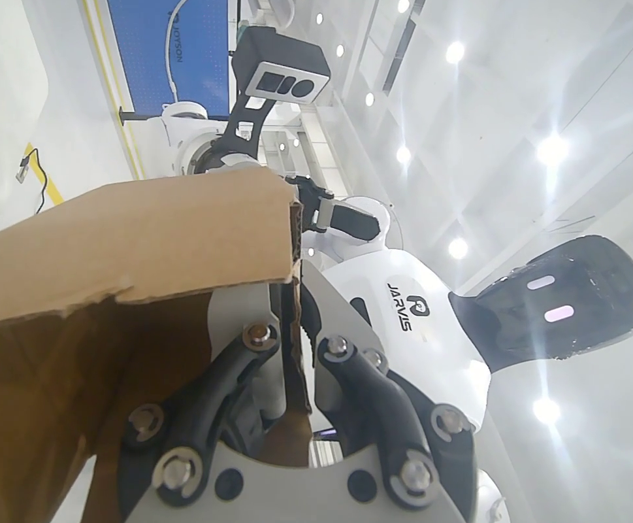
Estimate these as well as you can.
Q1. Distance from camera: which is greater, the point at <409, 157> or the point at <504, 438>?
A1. the point at <409, 157>

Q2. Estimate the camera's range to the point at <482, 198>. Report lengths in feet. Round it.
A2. roughly 15 feet

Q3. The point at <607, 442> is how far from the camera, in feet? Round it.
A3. roughly 10 feet

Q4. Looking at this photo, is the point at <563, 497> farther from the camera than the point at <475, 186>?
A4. nope

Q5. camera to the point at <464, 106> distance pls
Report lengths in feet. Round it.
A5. roughly 15 feet

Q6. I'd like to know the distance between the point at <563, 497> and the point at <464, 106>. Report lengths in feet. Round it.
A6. roughly 17 feet

